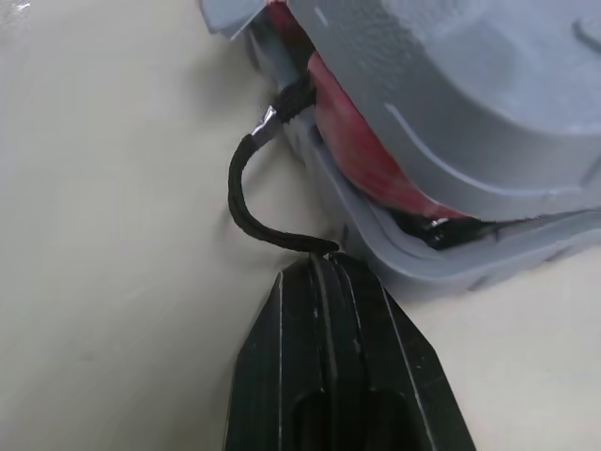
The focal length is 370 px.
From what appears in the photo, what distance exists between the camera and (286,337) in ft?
0.204

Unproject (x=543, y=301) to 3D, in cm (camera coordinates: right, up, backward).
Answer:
(6.1, -1.9, -9.2)

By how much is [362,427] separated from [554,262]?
73mm

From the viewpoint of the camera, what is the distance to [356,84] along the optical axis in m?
0.065

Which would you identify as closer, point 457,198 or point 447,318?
point 457,198

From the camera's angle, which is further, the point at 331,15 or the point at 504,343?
the point at 504,343

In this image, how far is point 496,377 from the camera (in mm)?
84

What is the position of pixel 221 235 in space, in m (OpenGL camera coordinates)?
(-0.021, -0.002, -0.100)

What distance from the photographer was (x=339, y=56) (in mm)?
67

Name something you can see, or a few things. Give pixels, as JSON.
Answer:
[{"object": "black cord", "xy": [236, 184]}]

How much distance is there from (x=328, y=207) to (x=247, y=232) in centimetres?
2.1

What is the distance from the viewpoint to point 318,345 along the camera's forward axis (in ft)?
0.199

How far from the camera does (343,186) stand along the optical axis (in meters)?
0.082

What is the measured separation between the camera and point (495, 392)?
0.270ft

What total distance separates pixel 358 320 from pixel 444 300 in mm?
37

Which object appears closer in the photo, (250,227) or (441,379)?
(441,379)

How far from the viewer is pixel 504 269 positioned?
81 mm

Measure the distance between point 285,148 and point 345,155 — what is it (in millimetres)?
40
